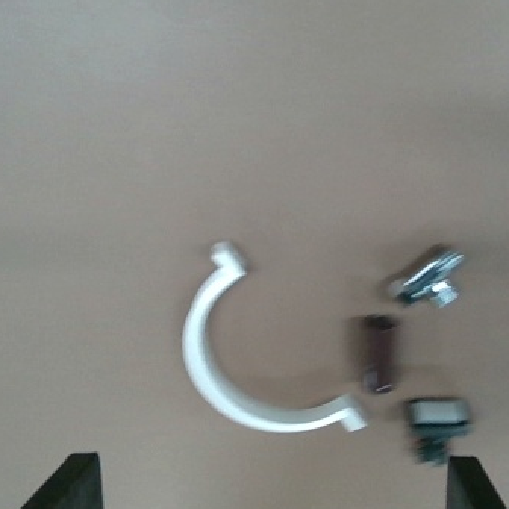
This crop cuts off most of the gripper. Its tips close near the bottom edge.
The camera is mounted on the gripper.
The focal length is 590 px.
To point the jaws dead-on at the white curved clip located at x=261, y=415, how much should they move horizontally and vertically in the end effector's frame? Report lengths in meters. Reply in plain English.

In the gripper's frame, pointing the fingers straight at the white curved clip located at x=261, y=415 calls for a shift of 0.03 m to the left and 0.10 m down.

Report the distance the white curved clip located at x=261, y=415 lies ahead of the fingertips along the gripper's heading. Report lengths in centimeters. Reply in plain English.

The forward distance from the fingertips along the tool axis to the white curved clip located at x=261, y=415 is 34 cm.

